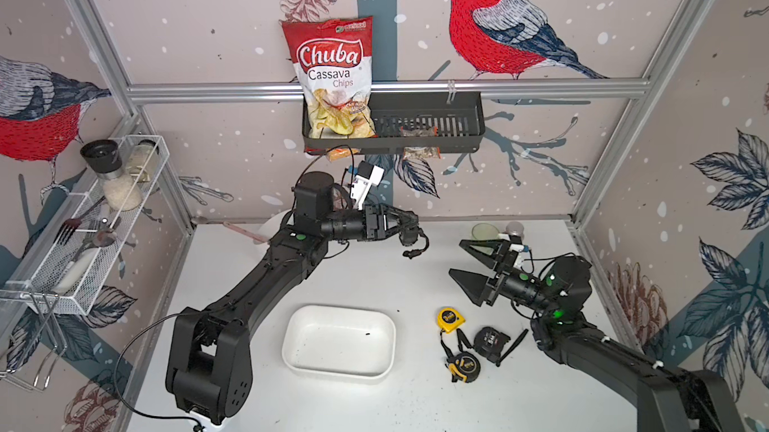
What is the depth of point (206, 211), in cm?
125.4
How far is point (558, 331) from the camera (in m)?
0.658
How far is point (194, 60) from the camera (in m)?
0.919
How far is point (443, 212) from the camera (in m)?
1.259
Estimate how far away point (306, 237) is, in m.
0.684
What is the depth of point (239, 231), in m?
1.027
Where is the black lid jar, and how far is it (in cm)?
(121, 193), 79.2 cm
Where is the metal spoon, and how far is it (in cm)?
(101, 237), 71.9 cm
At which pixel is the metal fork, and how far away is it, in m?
(70, 226), 0.720 m
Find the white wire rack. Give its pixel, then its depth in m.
(69, 270), 0.703 m
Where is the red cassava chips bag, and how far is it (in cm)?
(334, 54), 82.9 cm
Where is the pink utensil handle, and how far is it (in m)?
(238, 229), 1.024 m
